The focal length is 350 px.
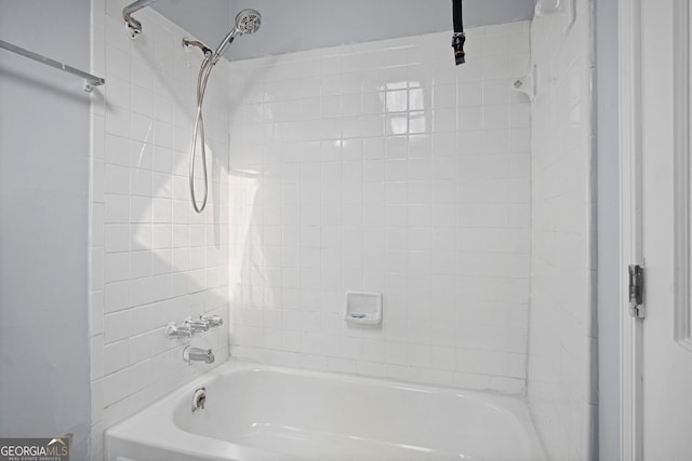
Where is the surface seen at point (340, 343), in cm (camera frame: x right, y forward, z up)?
(-3, 179, -57)

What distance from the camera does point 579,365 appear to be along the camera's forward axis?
927mm

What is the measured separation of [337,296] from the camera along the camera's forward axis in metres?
1.79

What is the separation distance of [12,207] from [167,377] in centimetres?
89

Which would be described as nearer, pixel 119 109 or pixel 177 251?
pixel 119 109

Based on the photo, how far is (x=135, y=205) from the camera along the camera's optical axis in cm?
138

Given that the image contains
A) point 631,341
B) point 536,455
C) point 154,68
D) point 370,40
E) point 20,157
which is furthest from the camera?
point 370,40

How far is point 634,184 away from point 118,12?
1.70 metres

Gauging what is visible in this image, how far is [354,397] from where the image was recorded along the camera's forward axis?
67.0 inches

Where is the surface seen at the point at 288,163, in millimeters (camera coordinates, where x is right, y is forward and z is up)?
(-304, 1861, 352)

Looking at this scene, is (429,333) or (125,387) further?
(429,333)

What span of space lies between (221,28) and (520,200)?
1.76 metres

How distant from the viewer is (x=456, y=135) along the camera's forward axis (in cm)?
162

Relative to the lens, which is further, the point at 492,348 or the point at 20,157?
the point at 492,348

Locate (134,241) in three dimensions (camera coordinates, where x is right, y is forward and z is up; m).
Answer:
(-0.82, 1.38, -0.04)

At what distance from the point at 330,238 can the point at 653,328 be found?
1323mm

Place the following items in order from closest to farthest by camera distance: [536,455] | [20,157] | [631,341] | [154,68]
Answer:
[631,341], [20,157], [536,455], [154,68]

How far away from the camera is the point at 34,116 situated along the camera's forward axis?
1046 mm

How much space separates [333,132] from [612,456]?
1.55 m

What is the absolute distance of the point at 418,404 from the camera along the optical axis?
5.33 ft

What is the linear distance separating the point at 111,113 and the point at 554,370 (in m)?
1.77

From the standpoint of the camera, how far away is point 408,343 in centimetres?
170

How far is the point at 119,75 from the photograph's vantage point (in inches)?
51.9
